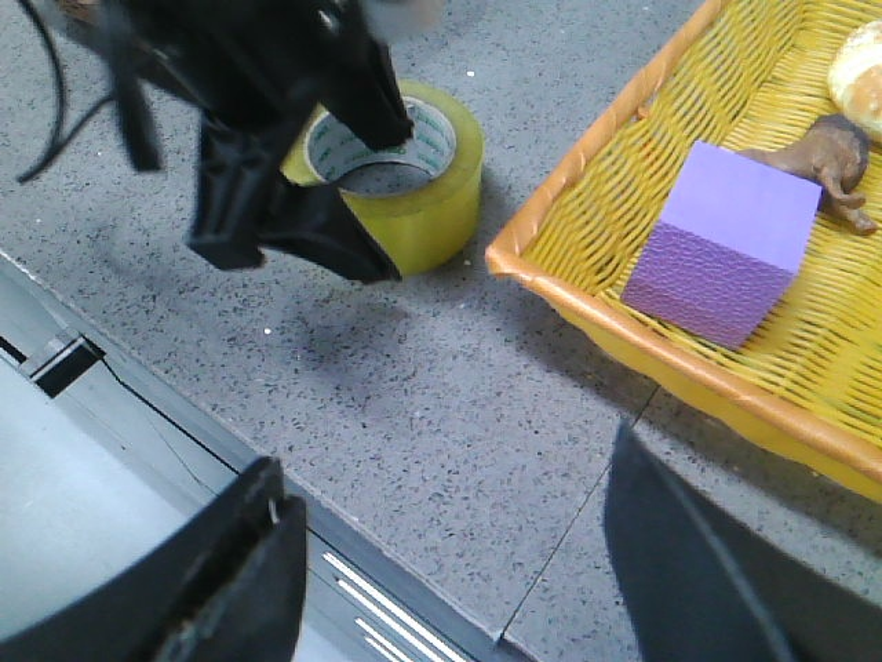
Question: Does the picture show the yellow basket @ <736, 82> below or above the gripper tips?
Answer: Above

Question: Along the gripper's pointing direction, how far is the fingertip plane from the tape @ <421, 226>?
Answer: Roughly 24.0 cm

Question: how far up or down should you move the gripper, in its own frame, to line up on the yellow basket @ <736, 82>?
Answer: Up 5.7 cm

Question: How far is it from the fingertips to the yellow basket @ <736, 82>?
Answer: Roughly 40.1 cm

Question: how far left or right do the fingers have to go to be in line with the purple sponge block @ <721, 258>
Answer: Right 11.6 cm

